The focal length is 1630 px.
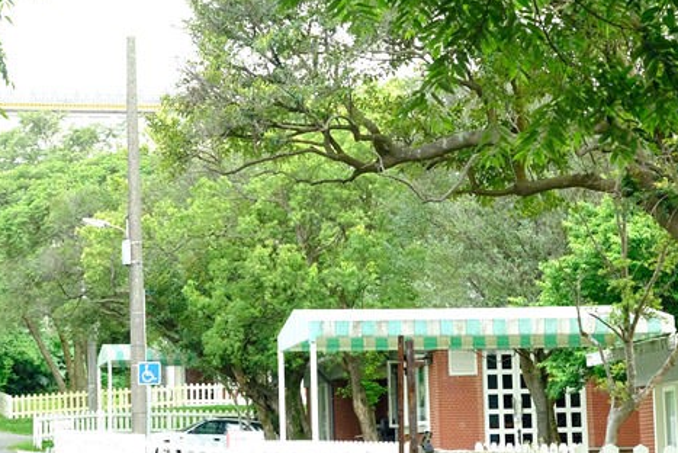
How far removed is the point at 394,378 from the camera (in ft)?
122

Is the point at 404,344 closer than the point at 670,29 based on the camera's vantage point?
No

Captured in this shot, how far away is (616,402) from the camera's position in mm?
26840

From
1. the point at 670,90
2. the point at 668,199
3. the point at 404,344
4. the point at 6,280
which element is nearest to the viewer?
the point at 670,90

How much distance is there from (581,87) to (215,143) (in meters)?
12.8

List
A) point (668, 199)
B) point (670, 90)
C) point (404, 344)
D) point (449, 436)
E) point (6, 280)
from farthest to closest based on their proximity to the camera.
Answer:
point (6, 280)
point (449, 436)
point (668, 199)
point (404, 344)
point (670, 90)

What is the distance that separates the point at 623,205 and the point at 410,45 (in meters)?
3.96

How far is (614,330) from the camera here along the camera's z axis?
2476 cm

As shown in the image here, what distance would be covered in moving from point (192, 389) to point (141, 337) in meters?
28.7

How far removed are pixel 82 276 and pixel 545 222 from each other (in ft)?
66.6

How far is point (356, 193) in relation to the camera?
42641mm

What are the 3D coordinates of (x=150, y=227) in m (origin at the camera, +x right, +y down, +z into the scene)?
(-5.41, 0.02, 46.57)

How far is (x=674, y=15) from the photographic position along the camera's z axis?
10.8 m

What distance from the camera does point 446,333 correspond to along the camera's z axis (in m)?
28.3

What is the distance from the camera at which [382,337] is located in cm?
2857

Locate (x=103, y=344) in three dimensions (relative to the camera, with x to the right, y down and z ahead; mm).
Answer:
(-9040, 4545, 62548)

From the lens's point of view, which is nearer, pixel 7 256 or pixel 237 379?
pixel 237 379

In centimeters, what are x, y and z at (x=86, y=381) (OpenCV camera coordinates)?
(-1041, 637, 6708)

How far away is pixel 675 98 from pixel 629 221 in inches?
825

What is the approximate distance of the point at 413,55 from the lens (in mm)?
20750

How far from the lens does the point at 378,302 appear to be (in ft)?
137

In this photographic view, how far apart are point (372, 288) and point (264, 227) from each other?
335 cm

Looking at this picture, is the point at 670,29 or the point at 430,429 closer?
the point at 670,29
